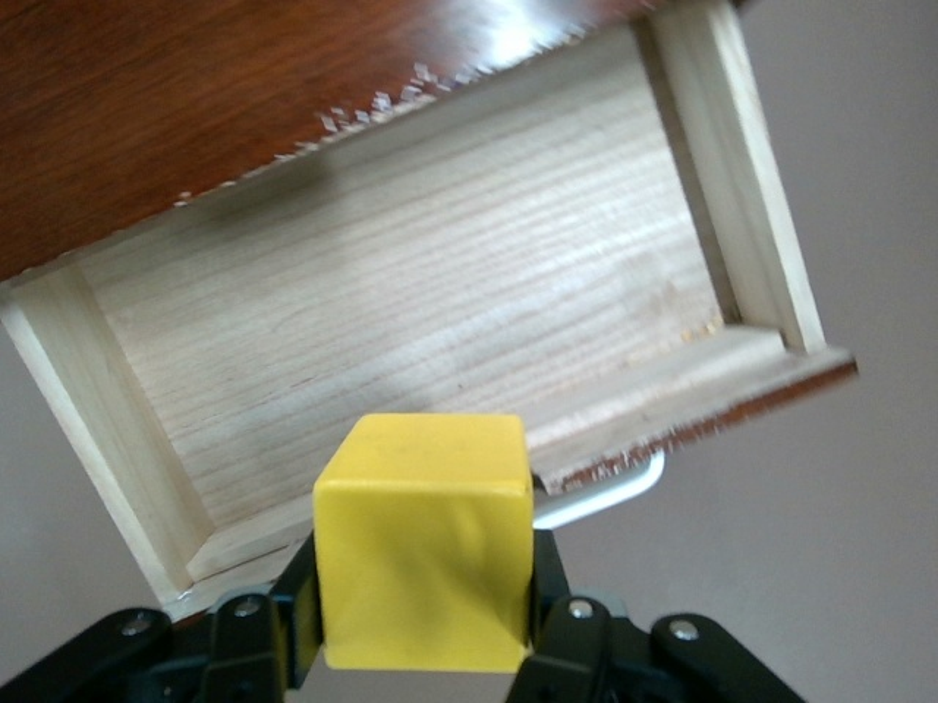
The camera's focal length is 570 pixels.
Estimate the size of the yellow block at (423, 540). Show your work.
Actual span ≈ 6.4 cm
Opposite edges: (421, 669), (426, 415)
Apparent span = √((426 − 421)² + (669 − 415)²) = 254 px
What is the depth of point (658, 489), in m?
0.43
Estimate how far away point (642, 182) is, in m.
0.28
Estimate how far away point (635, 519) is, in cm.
42.9
